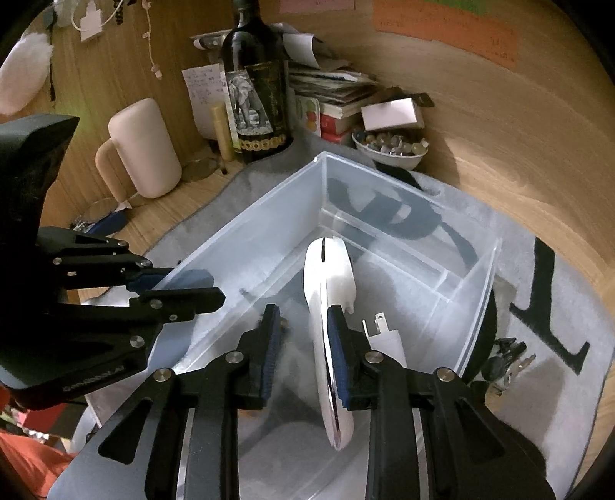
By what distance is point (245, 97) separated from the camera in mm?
219

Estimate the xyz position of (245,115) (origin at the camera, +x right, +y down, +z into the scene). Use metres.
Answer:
(-0.067, -0.166, 0.238)

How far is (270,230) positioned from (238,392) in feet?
0.437

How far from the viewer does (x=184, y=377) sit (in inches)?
2.69

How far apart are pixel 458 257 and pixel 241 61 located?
28.7cm

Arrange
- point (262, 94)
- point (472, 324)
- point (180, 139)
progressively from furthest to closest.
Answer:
point (180, 139) > point (262, 94) > point (472, 324)

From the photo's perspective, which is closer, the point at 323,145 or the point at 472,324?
the point at 472,324

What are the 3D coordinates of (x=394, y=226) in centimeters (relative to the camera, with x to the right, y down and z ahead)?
(7.9, -2.7, 19.3)

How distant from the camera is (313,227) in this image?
23.3cm

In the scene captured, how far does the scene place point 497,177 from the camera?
246 millimetres

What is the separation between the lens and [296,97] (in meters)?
0.264

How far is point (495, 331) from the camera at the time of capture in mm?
156

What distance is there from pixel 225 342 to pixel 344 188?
0.163m

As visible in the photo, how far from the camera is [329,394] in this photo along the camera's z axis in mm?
119

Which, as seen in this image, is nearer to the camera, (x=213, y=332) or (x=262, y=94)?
(x=213, y=332)

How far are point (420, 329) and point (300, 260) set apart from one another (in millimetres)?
121

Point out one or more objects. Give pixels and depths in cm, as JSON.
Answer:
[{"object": "white gadget", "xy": [327, 269], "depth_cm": 15.9}, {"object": "plug", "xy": [384, 334], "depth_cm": 13.4}]

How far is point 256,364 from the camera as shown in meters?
0.075
